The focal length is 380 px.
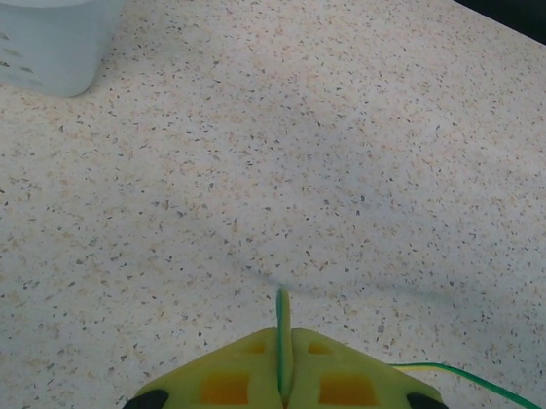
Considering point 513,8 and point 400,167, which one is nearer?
point 400,167

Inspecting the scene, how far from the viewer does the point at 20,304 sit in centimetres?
17.6

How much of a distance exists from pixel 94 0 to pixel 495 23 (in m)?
0.396

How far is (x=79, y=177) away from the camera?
0.684ft

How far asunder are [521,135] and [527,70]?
3.57 inches

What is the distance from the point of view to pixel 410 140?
0.933 feet

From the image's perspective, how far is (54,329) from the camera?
0.575 ft

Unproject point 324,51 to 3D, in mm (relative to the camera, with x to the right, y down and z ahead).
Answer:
(41, -122, 300)

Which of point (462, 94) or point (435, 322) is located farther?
point (462, 94)

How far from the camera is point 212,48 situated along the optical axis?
0.891 ft

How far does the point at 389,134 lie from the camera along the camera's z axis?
0.281m

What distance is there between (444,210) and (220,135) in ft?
0.535

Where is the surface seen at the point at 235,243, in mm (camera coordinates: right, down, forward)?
(-21, 22, 215)

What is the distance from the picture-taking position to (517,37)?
385mm

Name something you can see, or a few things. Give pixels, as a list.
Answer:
- green cable (281, 323)

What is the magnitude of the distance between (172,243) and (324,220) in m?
0.092

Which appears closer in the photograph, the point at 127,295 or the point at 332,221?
the point at 127,295

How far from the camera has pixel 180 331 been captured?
18.9 cm
